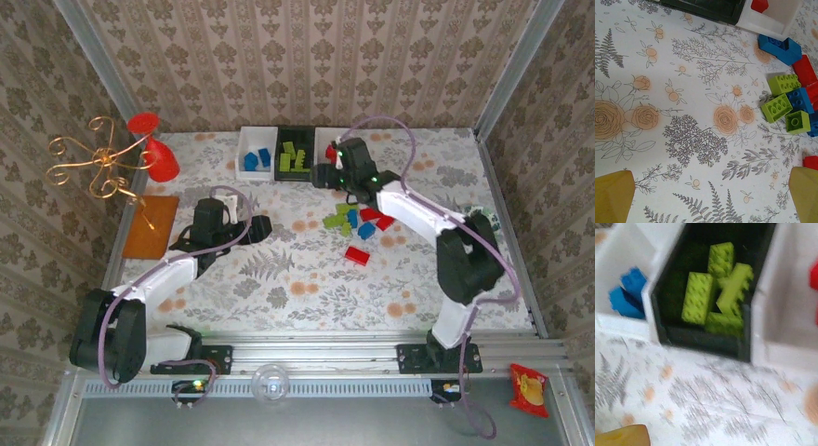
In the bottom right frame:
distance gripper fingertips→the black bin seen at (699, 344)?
The fingertips are 18.2 cm from the black bin seen at (699, 344).
